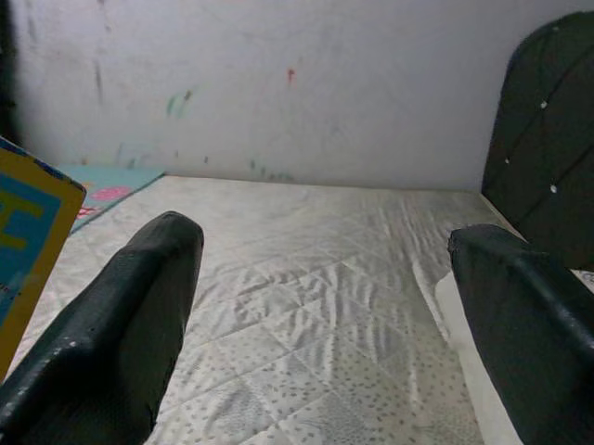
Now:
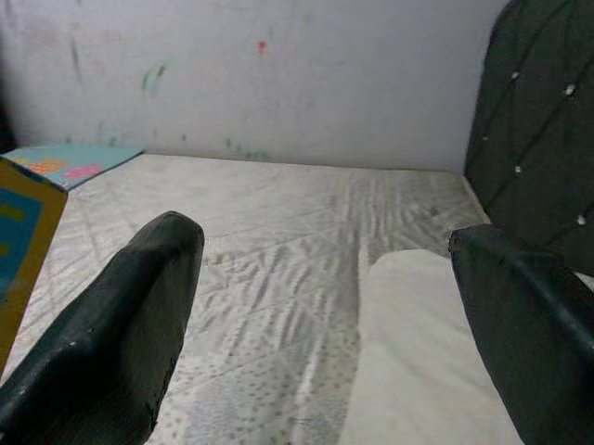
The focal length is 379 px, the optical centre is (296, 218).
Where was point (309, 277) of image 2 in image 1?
[378, 293]
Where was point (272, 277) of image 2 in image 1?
[344, 294]
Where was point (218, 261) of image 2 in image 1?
[283, 280]
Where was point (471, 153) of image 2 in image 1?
[490, 174]
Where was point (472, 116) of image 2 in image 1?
[489, 140]
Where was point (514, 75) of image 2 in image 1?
[543, 105]
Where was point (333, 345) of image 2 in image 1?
[425, 356]
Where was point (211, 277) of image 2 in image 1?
[284, 296]
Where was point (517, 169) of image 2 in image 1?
[553, 189]
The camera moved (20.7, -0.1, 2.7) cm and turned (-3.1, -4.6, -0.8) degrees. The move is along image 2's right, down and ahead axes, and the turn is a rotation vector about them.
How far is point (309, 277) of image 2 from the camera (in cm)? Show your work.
Match in image 1: (378, 293)
Lens distortion: small
Corrected for the turn = (378, 293) rotated by (3.1, 4.6, 0.8) degrees = (409, 275)
Parallax in x = 409 − 309 = 100 px
Pixels from centre = 409 − 296 = 113 px
Depth = (focal length × move right − pixels from centre × move ahead) / parallax = (379 × 20.7 − 113 × 2.7) / 100 = (7845.3 − 305.1) / 100 = 7540.2 / 100 = 75.4 cm
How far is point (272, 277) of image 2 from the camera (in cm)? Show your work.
Match in image 1: (344, 294)
Lens distortion: small
Corrected for the turn = (344, 294) rotated by (3.1, 4.6, 0.8) degrees = (374, 275)
Parallax in x = 374 − 272 = 102 px
Pixels from centre = 374 − 296 = 78 px
Depth = (focal length × move right − pixels from centre × move ahead) / parallax = (379 × 20.7 − 78 × 2.7) / 102 = (7845.3 − 210.6) / 102 = 7634.7 / 102 = 74.8 cm
